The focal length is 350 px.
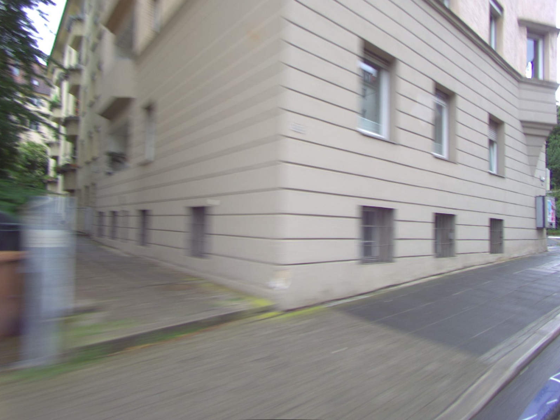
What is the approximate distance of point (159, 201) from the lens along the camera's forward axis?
27.0ft

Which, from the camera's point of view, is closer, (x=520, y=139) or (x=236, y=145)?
(x=236, y=145)

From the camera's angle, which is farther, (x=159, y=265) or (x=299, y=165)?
(x=159, y=265)

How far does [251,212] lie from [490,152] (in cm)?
741

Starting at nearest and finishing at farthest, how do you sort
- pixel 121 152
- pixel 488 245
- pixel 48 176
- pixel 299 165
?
pixel 299 165 → pixel 488 245 → pixel 121 152 → pixel 48 176

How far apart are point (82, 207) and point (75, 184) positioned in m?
6.57

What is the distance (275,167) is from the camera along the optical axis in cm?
478

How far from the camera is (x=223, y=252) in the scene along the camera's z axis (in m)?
5.81

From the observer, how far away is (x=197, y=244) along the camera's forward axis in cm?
684

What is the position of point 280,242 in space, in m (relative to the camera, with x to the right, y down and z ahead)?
(0.01, 0.42, 4.66)

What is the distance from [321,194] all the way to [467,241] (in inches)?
192

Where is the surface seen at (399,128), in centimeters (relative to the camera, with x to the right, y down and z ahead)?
(222, -146, 646)

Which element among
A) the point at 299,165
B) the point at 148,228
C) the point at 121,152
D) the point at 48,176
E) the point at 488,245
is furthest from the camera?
the point at 48,176

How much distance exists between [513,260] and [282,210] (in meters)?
7.76

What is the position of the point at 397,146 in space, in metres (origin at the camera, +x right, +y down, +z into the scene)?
(2.17, -1.13, 6.41)

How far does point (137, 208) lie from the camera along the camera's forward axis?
9.54m

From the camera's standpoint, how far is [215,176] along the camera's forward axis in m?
6.14

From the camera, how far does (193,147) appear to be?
6.92 meters

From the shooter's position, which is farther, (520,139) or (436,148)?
(520,139)

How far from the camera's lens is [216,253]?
6.00 metres

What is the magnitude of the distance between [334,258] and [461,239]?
14.7ft

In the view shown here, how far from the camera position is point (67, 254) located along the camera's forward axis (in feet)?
32.5

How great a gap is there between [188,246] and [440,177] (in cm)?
545
